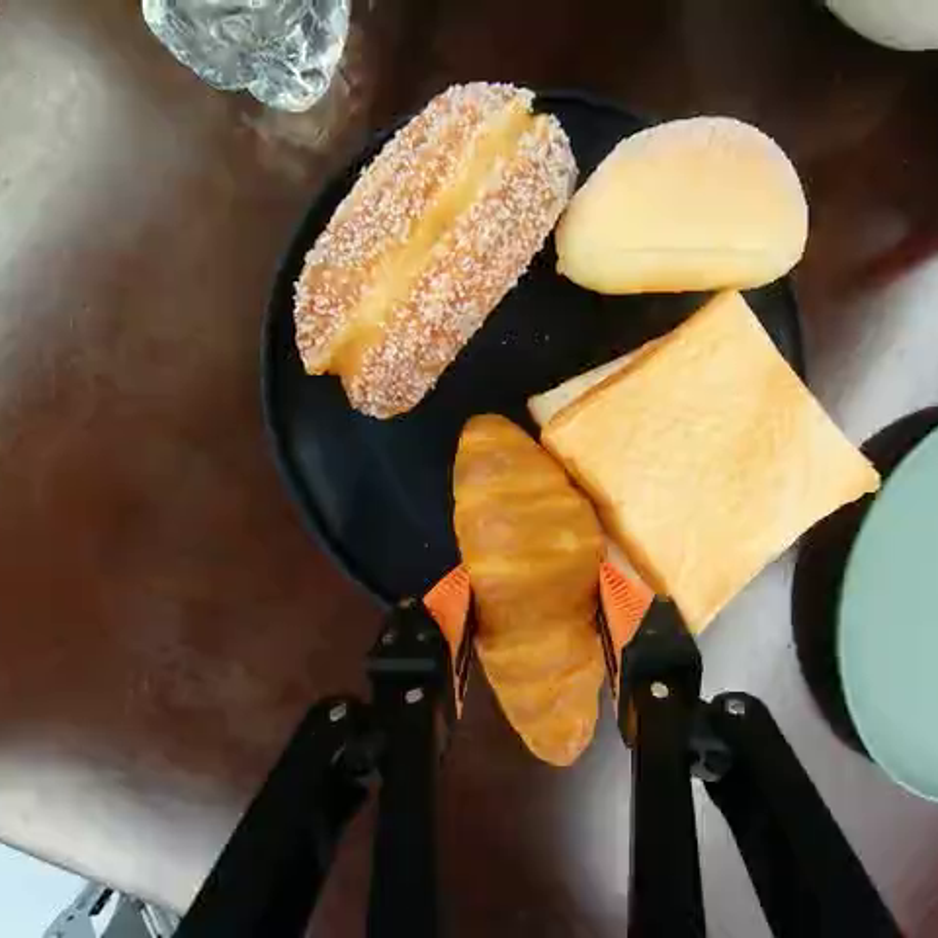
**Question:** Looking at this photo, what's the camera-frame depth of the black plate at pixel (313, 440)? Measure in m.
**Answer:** 0.199 meters

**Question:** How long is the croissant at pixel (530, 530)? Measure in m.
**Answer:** 0.137 meters

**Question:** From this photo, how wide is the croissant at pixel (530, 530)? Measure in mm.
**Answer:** 46 millimeters

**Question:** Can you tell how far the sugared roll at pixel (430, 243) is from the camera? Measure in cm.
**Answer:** 15.5 centimeters

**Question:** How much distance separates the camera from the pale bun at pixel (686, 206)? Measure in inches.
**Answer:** 7.0 inches

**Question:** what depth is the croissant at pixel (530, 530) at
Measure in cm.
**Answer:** 16.8 centimeters

